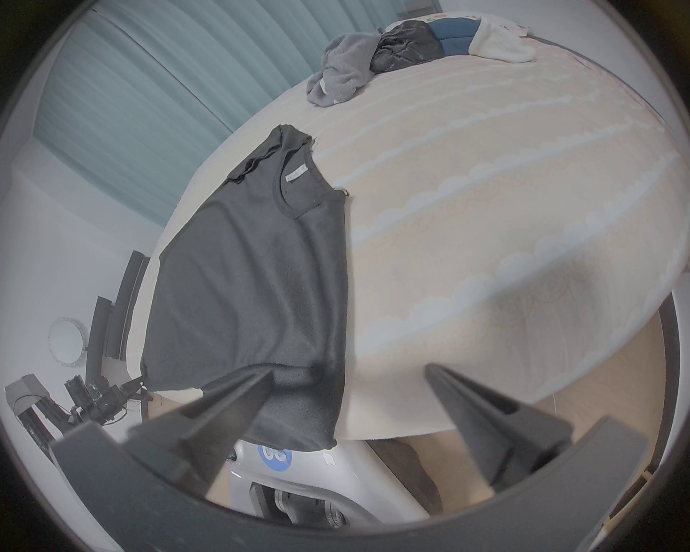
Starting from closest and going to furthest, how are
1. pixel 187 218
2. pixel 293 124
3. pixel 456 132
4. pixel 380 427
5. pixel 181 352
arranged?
1. pixel 380 427
2. pixel 456 132
3. pixel 181 352
4. pixel 293 124
5. pixel 187 218

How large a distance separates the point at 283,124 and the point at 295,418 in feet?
1.83

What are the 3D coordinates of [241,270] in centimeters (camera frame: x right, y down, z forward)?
(-11.6, -0.7, 19.4)

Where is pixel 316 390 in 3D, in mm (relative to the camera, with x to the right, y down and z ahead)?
(-18, 71, 104)

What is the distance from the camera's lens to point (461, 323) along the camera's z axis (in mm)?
90

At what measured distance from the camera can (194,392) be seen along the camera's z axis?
17.7 centimetres

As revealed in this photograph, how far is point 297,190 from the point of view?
0.20m

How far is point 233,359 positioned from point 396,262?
16.3 cm

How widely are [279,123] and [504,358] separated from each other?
61.4 centimetres

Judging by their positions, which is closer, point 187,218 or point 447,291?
point 447,291

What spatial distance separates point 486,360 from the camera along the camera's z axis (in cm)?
7.8

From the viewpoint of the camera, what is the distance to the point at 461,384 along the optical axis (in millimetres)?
63

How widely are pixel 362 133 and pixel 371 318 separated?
8.67 inches

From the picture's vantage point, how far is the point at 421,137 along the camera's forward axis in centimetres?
15.2

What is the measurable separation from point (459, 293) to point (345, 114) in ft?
1.04

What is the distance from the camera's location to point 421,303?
0.341 feet

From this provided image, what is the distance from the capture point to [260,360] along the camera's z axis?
0.435 ft

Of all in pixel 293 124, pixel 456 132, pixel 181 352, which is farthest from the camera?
pixel 293 124

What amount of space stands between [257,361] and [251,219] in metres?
0.18

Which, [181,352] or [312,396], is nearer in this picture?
[312,396]

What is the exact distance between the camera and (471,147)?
4.81 inches

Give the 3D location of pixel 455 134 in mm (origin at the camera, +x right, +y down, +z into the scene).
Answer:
(107, -136, 134)

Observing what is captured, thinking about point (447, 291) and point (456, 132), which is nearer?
point (447, 291)
